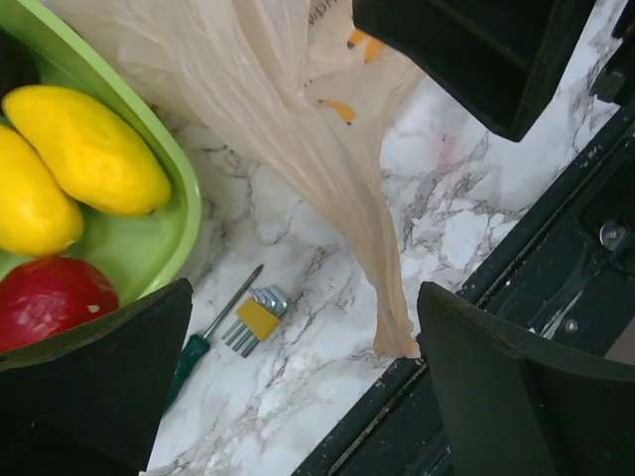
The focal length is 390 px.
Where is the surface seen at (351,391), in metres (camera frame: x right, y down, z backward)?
(0.027, 0.128, -0.333)

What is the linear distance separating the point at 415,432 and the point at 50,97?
1.261ft

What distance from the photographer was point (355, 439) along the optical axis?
13.13 inches

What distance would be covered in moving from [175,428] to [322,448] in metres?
0.123

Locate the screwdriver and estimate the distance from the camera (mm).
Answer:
(212, 326), 312 mm

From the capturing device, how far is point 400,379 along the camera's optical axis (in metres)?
0.343

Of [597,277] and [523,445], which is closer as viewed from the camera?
[523,445]

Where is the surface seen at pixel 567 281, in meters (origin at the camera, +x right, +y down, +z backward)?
(0.238, 0.037, -0.371)

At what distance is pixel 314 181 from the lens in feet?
0.564

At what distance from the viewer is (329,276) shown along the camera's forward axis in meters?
0.335

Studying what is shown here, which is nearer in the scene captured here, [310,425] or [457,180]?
[310,425]

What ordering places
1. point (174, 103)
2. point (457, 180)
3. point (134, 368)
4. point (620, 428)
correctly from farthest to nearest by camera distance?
point (457, 180) → point (174, 103) → point (134, 368) → point (620, 428)

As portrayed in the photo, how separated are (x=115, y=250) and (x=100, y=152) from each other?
3.39 inches

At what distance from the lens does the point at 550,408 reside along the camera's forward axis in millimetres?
66

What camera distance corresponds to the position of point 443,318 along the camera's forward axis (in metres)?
0.123

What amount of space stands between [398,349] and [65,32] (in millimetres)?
268

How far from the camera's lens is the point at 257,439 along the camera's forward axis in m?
0.319

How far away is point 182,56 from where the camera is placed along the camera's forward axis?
7.32 inches

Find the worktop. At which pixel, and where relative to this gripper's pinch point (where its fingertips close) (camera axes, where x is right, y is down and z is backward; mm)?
[298,228], offset (-12, -31, -184)
